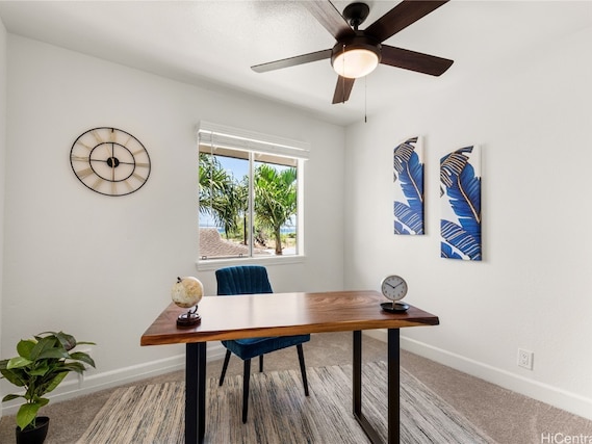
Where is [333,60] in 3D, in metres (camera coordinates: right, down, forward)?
(0.21, -0.91, 1.70)

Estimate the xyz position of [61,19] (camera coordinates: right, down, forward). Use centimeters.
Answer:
(-148, -128, 189)

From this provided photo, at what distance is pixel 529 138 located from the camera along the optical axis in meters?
2.22

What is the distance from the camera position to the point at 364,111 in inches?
135

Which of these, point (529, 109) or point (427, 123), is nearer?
point (529, 109)

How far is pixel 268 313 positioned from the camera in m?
1.57

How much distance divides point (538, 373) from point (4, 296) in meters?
3.71

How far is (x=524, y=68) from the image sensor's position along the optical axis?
2.25 metres

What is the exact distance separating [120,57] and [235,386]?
269 cm

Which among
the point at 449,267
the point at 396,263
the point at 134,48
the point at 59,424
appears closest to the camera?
the point at 59,424

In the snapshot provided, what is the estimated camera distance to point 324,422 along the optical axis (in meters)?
1.87

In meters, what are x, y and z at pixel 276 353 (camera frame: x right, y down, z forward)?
(-0.19, 1.28, 2.94)

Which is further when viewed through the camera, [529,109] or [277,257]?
[277,257]

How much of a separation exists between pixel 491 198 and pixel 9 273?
11.7 ft

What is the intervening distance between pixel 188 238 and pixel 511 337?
2756mm

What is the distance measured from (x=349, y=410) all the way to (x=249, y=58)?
104 inches

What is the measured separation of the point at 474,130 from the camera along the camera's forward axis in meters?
2.55

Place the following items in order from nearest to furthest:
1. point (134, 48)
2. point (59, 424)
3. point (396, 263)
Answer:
point (59, 424)
point (134, 48)
point (396, 263)

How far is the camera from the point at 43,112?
2.13 meters

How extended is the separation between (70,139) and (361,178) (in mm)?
2873

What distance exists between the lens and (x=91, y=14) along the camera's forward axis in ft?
6.02

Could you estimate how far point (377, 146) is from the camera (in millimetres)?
3469

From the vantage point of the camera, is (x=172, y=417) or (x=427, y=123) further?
(x=427, y=123)
